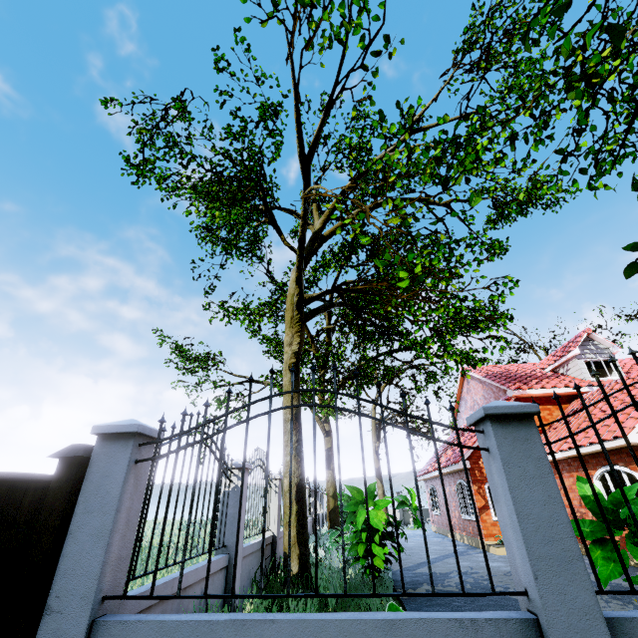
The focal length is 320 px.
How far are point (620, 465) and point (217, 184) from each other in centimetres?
1568

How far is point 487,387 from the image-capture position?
18.6 metres

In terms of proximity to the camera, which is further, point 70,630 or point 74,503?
point 74,503

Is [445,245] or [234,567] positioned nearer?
[234,567]

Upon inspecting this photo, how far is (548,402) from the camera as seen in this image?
15594mm

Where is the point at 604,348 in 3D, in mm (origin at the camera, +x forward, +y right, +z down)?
(16656, 14913, 1535)

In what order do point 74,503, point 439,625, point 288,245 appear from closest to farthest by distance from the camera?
point 439,625 → point 74,503 → point 288,245

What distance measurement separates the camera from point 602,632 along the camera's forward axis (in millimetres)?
1906

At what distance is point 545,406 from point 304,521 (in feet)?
46.1

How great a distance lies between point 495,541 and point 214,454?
551 inches

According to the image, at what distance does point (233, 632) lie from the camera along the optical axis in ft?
6.96

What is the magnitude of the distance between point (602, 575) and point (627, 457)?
8.45 m

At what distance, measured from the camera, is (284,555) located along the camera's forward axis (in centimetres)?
700

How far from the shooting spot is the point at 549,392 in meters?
15.2

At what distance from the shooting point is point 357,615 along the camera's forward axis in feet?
7.10

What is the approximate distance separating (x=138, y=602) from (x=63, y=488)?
127cm

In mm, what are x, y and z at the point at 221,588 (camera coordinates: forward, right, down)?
(4711, -1435, 3982)

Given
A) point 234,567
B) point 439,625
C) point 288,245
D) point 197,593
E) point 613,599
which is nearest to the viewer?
point 439,625

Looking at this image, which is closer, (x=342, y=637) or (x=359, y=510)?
(x=342, y=637)

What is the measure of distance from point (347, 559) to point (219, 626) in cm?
1061

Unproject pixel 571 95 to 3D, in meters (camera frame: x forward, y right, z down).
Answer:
(1.83, 1.45, -1.28)

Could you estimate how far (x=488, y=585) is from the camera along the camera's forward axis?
795 centimetres

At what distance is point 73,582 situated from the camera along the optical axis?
230cm
